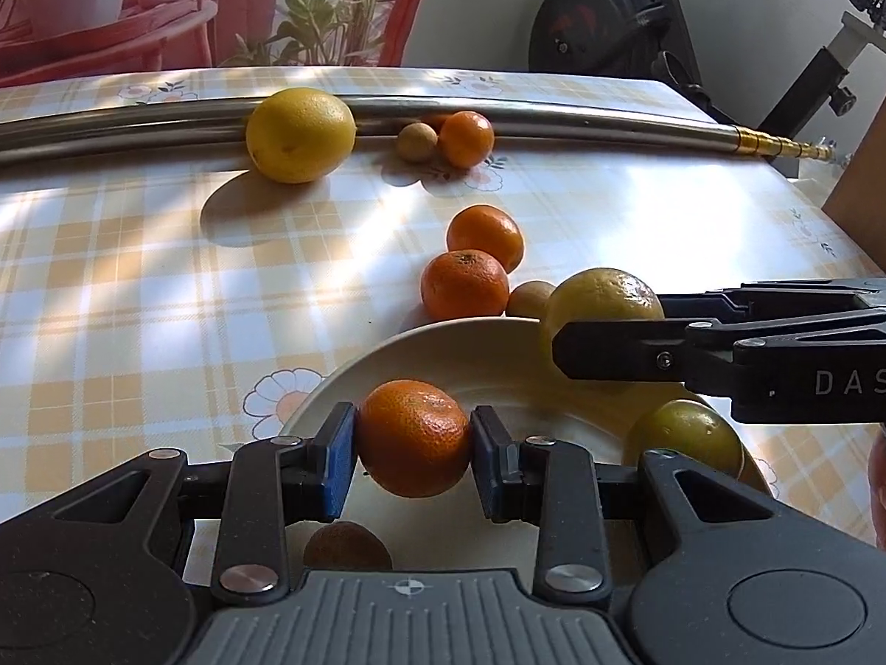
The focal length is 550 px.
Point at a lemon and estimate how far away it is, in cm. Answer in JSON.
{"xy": [300, 134], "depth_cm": 27.0}
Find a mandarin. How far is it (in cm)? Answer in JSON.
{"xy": [410, 430], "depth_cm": 13.4}
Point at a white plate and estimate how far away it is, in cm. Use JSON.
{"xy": [488, 360], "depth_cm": 21.0}
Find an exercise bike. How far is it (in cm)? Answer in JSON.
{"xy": [611, 18], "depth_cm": 110.0}
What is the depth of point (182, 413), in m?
0.187
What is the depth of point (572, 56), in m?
1.238
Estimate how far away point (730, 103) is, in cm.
110.8
